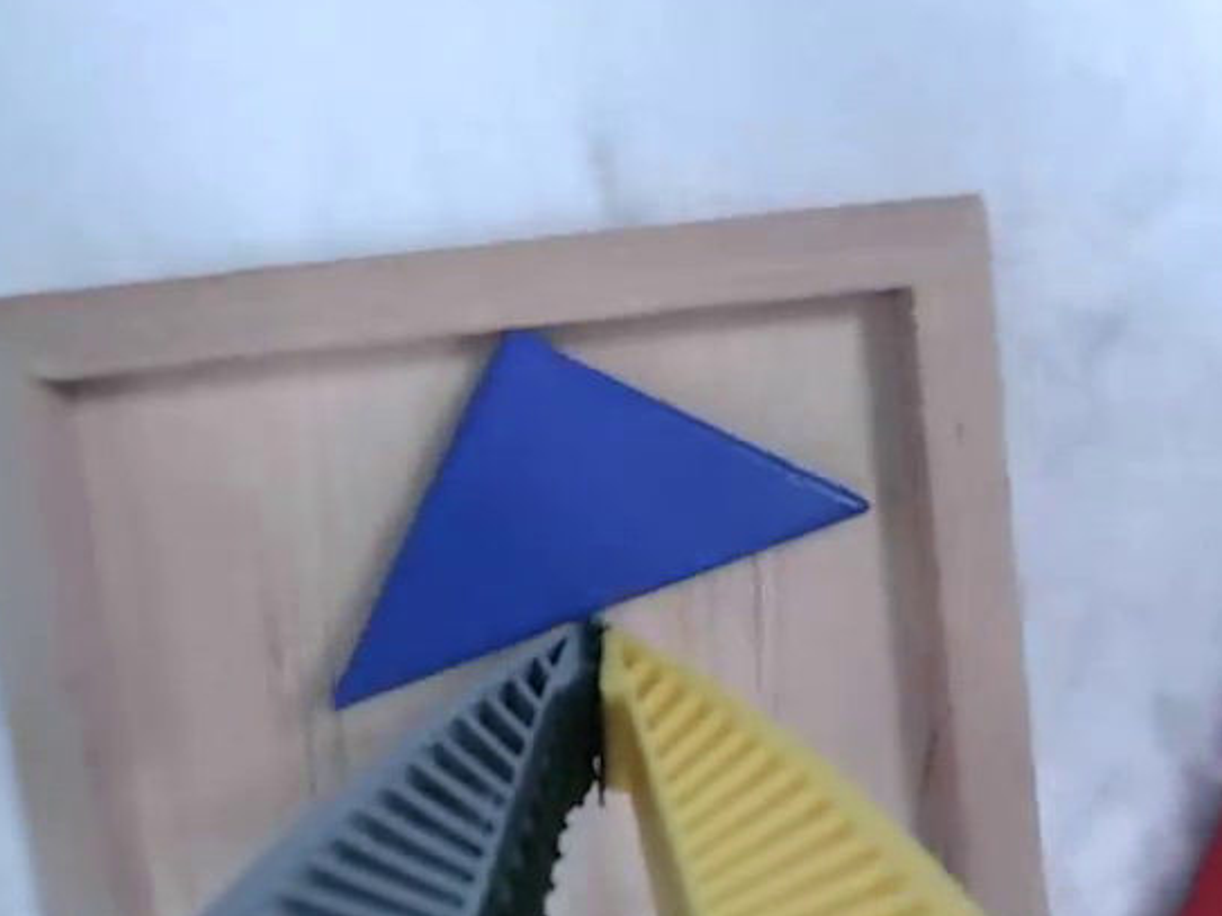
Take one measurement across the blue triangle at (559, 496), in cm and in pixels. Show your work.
Physical size ≈ 3.5 cm
Edge pixels: (500, 339), (603, 611)
Apparent size = √((603 − 500)² + (611 − 339)²) = 291 px
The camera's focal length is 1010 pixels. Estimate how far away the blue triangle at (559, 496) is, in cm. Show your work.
Depth = focal length × physical size ÷ apparent size = 1010 × 3.5 ÷ 291 = 12.1 cm
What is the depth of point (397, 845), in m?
0.090
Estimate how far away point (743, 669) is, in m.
0.130
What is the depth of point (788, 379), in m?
0.126
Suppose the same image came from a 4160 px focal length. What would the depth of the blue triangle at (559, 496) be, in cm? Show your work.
Depth = focal length × physical size ÷ apparent size = 4160 × 3.5 ÷ 291 = 50.0 cm
